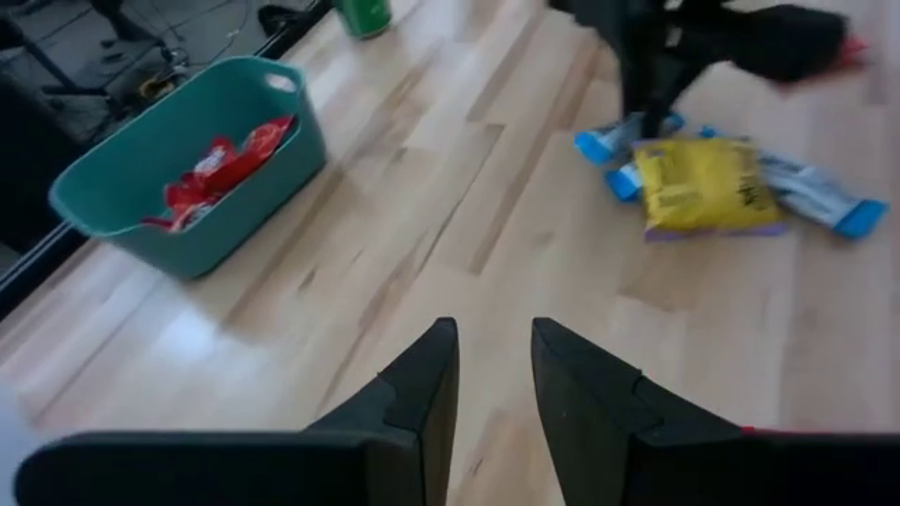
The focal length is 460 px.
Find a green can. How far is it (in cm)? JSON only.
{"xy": [363, 21], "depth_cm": 54.8}
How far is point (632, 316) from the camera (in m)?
0.27
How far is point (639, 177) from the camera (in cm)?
30.3
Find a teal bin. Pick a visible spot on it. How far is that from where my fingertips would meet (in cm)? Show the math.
Where the fingertips would meet: pixel (496, 336), depth ≈ 11.0 cm
Teal bin: pixel (248, 90), depth ≈ 45.3 cm
Ahead = object depth − fingertip depth = 45.3 − 11.0 = 34.3 cm
Right of the fingertips ≈ -21.6 cm
Down from the fingertips ≈ -18.6 cm
Distance = √(ahead² + right² + down²) = √(34.3² + (-21.6)² + (-18.6)²) = 44.6 cm
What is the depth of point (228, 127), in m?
0.46
